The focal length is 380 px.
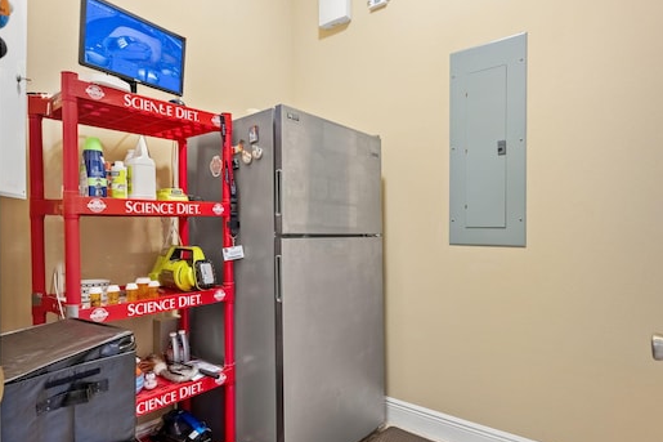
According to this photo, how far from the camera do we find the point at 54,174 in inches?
69.1

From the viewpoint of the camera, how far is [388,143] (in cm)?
235

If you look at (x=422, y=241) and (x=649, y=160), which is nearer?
(x=649, y=160)

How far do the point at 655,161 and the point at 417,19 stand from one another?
1.44 meters

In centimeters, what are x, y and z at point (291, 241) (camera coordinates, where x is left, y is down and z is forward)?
(18, 9, 172)

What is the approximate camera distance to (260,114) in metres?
1.76

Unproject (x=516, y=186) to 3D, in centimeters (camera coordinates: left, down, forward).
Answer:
(-94, -17, 188)

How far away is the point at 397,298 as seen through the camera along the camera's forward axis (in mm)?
2306

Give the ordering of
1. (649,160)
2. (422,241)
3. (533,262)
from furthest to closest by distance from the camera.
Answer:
(422,241) > (533,262) > (649,160)

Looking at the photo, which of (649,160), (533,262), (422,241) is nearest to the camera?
(649,160)

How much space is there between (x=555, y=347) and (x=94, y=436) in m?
1.84

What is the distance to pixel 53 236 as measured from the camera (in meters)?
1.72

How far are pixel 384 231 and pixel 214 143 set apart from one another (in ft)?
3.65

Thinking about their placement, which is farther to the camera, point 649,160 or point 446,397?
point 446,397

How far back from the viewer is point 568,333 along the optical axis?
1728 millimetres

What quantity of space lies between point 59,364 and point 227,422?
1.11 meters

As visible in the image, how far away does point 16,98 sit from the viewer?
56.0 inches

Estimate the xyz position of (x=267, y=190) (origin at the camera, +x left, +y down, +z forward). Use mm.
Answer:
(287, -138, 1729)

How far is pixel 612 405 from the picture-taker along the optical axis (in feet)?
5.31

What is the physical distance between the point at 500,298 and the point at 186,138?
71.9 inches

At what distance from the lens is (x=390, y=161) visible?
234 cm

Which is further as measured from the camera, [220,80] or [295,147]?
[220,80]

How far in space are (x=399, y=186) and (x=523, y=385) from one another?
49.6 inches
